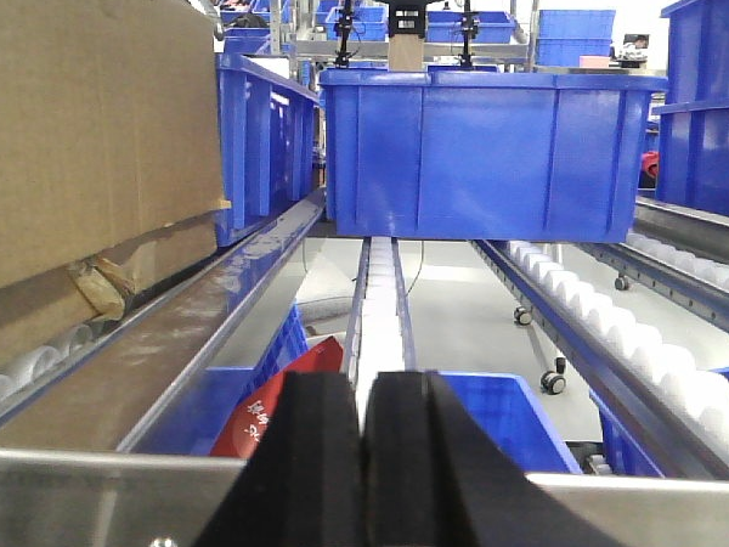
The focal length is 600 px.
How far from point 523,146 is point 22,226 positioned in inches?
19.44

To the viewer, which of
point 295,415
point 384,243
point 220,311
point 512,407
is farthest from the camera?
point 512,407

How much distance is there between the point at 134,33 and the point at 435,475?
0.345 m

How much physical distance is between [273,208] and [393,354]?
475 mm

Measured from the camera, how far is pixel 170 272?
0.432 metres

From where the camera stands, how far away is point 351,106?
62.9 centimetres

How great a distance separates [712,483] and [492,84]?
49.8 cm

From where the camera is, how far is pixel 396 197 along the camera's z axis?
0.652m

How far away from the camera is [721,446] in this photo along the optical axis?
0.793 ft

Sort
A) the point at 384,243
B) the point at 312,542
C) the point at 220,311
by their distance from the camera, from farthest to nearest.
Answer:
1. the point at 384,243
2. the point at 220,311
3. the point at 312,542

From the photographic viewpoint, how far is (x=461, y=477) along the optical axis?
0.080m

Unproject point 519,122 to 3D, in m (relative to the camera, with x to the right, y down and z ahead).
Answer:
(0.158, -0.155, 0.613)

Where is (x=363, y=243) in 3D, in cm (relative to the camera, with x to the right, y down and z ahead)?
(-0.1, -3.2, 64.9)

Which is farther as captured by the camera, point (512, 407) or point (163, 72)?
point (512, 407)

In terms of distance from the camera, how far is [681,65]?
0.892 m

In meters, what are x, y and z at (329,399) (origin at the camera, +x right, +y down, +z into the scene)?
(-0.006, 0.021, 0.099)

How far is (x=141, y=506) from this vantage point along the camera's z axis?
0.539 feet

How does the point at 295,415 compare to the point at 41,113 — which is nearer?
the point at 295,415

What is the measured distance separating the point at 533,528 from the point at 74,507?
14.3 cm

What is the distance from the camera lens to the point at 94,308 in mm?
310

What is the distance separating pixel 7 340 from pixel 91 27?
0.525 ft

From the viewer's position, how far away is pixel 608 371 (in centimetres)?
34.4

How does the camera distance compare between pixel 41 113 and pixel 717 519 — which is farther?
pixel 41 113
